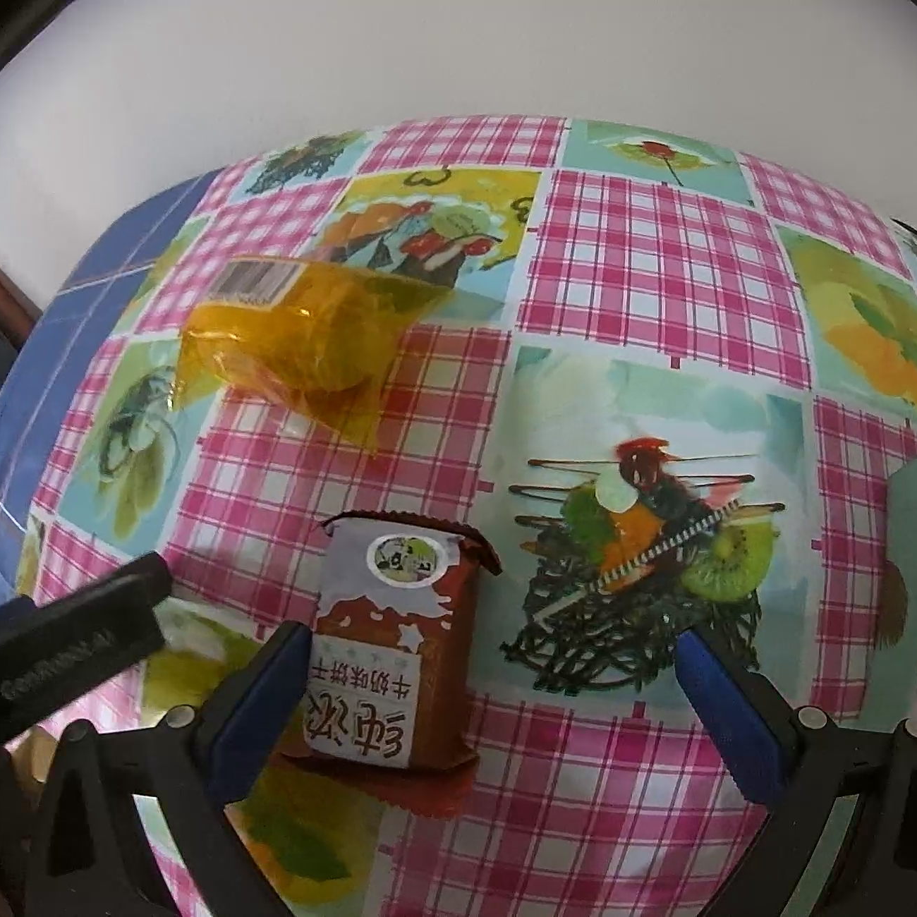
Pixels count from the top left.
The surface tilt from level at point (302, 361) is 64°.
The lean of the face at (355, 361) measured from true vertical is 14°.
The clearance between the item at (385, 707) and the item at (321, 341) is 1.4 inches.
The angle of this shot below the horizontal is 66°.
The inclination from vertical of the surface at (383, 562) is 84°.
